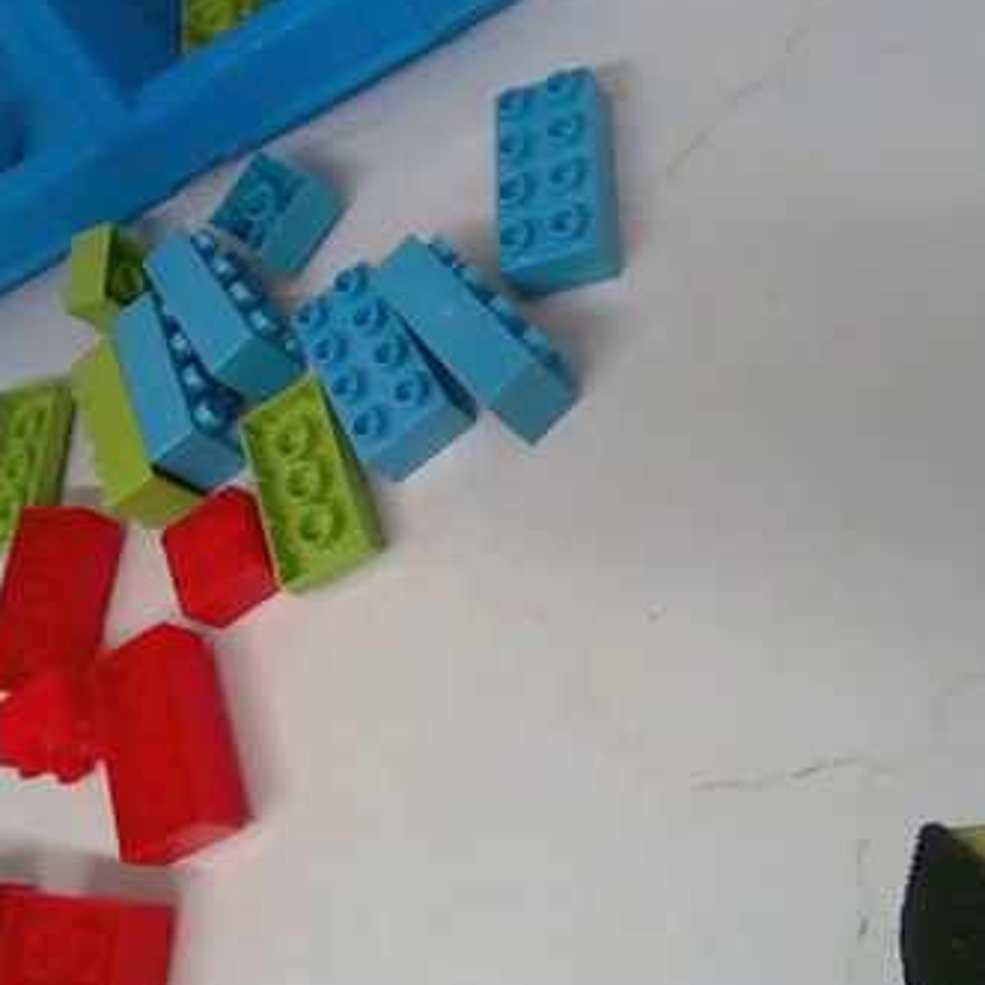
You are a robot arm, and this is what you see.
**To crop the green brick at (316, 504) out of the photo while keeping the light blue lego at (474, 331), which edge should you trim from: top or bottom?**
bottom

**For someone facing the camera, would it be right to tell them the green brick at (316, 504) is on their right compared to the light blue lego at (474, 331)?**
yes

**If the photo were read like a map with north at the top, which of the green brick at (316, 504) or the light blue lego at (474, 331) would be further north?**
the light blue lego

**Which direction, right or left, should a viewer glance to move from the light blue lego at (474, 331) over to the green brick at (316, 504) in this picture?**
left

